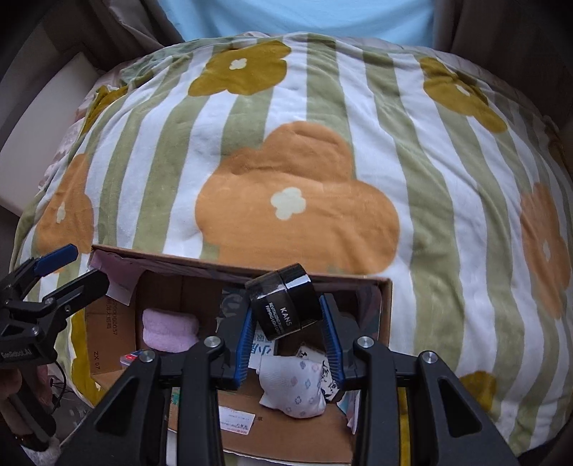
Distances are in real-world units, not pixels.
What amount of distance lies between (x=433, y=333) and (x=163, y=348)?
0.312 m

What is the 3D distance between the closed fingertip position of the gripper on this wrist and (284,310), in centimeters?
2.3

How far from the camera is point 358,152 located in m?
0.278

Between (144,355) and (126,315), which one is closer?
(144,355)

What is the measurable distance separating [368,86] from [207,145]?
325 millimetres

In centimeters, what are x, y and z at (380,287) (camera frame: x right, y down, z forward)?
(6.6, 3.1, 14.2)

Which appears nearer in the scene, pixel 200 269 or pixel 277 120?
pixel 200 269

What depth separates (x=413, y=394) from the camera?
59mm

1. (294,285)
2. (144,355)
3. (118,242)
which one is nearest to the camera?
(144,355)

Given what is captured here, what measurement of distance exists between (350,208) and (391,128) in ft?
0.587

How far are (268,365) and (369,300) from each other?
0.332ft

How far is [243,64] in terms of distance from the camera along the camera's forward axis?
0.368 meters

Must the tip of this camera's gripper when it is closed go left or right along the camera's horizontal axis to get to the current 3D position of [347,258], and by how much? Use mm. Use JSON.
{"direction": "right", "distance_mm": 66}

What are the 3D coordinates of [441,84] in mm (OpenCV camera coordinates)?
(354, -360, 309)

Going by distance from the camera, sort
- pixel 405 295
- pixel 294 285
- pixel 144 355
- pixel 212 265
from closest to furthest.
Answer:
pixel 144 355 < pixel 294 285 < pixel 212 265 < pixel 405 295

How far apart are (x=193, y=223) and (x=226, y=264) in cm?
15.5

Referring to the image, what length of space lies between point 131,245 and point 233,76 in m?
0.387

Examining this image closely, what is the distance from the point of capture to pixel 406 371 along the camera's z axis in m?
0.063

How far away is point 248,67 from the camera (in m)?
0.364

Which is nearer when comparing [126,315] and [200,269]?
[200,269]

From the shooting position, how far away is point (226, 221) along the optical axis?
27.0 cm

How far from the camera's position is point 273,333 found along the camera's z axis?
0.107 m

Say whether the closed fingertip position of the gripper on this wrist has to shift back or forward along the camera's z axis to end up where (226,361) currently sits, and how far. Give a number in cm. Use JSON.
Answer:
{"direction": "back", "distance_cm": 5.9}

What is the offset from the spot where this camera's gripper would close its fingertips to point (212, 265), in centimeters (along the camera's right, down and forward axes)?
(-5.4, -2.0, 2.5)

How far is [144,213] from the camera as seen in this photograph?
0.288 meters

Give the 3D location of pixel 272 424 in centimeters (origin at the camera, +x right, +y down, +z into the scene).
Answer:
(-1.3, 16.9, 15.4)

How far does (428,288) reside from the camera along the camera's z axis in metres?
0.209
